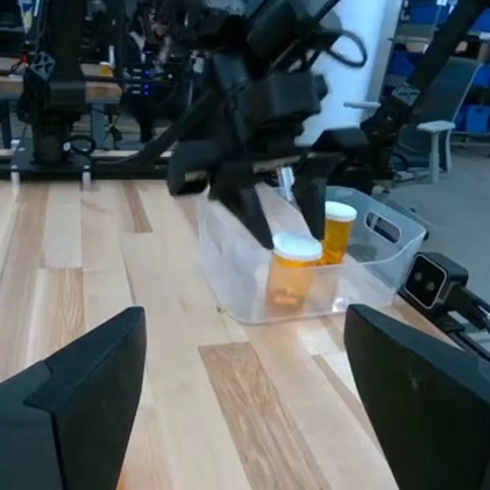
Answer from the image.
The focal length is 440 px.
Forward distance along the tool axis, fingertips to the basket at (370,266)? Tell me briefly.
The basket at (370,266): 11.2 inches.
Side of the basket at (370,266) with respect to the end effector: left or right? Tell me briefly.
From what I can see, right.
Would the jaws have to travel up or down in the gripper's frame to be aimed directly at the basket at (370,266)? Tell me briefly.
Shift down.
